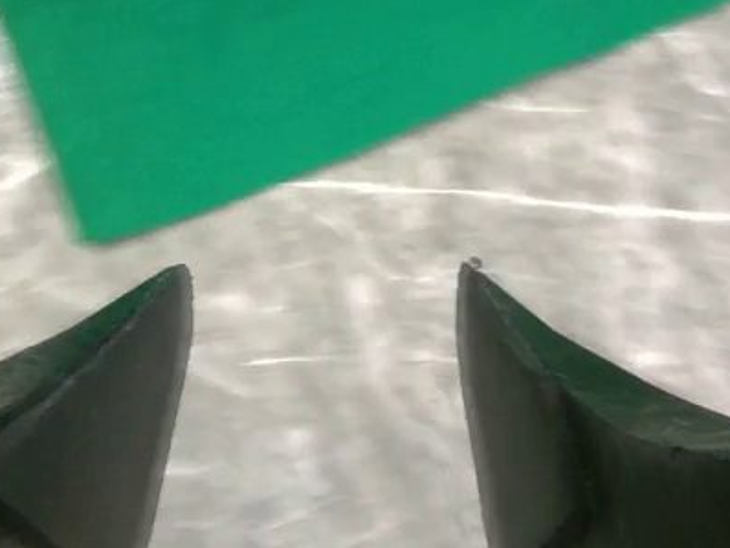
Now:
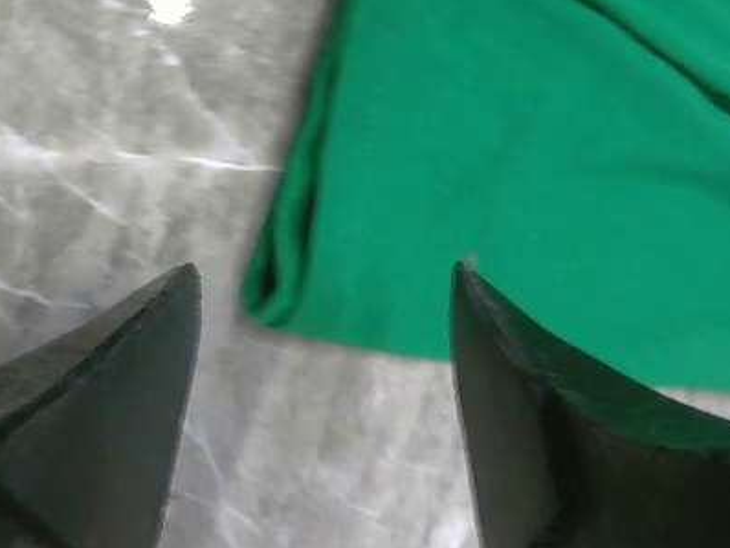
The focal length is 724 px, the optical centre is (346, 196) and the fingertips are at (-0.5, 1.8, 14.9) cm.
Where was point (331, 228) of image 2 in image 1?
[81, 176]
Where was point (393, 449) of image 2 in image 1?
[258, 264]
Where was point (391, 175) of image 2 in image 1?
[111, 119]
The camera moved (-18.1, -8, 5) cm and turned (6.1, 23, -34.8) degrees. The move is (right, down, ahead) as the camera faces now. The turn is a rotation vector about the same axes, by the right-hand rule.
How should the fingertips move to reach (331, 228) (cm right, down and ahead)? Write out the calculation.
In image 1: (81, 176)
Lens distortion: small
Without the rotation = (81, 176) rotated by (-6.1, -23, 34.8) degrees = (-247, -32)
Parallax in x = -247 - 331 = -578 px
Pixels from centre = -247 - 346 = -593 px
Depth = (focal length · move right - pixels from centre · move ahead) / parallax = (724 · (-18.1) - (-593) · 5) / (-578) = (-13104.4 - (-2965)) / (-578) = -10139.4 / (-578) = 17.5 cm
Right of the camera = (x - centre x) · depth / focal length = (331 - 346) · 17.5 / 724 = -0.4 cm
Down from the camera = (y - centre y) · depth / focal length = (228 - 196) · 17.5 / 724 = 0.8 cm
From the fingertips = (right, down, depth) - fingertips = (-0.4, 0.8, 17.5) - (-0.5, 1.8, 14.9) = (0.1, -1.0, 2.6) cm
Would closing now pinch that exact spot? no
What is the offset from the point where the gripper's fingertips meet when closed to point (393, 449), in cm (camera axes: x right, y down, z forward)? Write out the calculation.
In image 1: (258, 264)
Lens distortion: small
Without the rotation = (258, 264) rotated by (-6.1, -23, 34.8) degrees = (-109, 186)
Parallax in x = -109 - 393 = -502 px
Pixels from centre = -109 - 346 = -455 px
Depth = (focal length · move right - pixels from centre · move ahead) / parallax = (724 · (-18.1) - (-455) · 5) / (-502) = (-13104.4 - (-2275)) / (-502) = -10829.4 / (-502) = 21.6 cm
Right of the camera = (x - centre x) · depth / focal length = (393 - 346) · 21.6 / 724 = 1.4 cm
Down from the camera = (y - centre y) · depth / focal length = (449 - 196) · 21.6 / 724 = 7.5 cm
From the fingertips = (right, down, depth) - fingertips = (1.4, 7.5, 21.6) - (-0.5, 1.8, 14.9) = (1.9, 5.7, 6.7) cm
Would closing now pinch that exact spot? no
